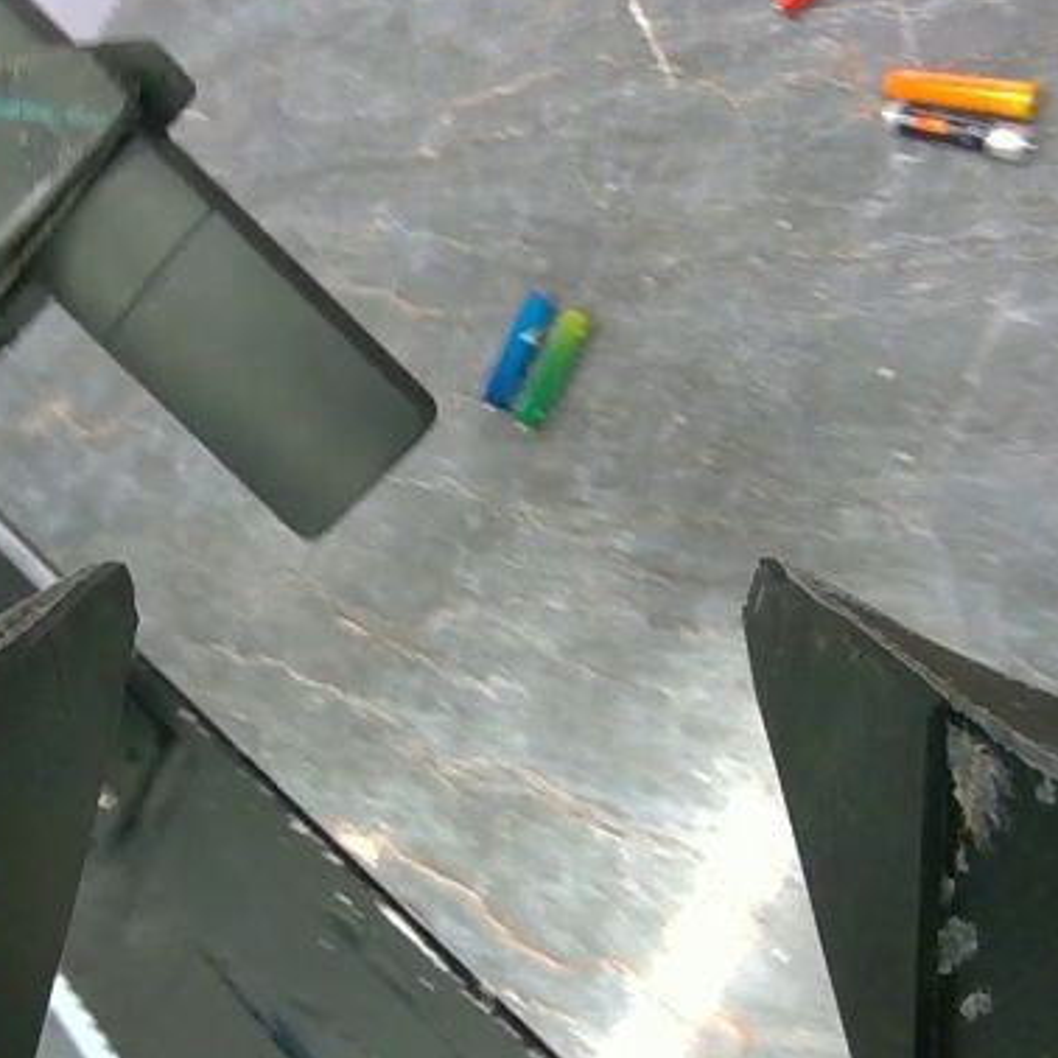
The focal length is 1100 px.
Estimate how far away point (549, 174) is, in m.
0.410
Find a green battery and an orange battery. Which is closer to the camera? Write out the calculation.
Green battery: at (563, 342), depth ≈ 37.3 cm
Orange battery: at (1006, 99), depth ≈ 30.8 cm
Depths: 30.8 < 37.3
Closer to the camera: orange battery
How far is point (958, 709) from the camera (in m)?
0.094
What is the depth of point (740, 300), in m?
0.350
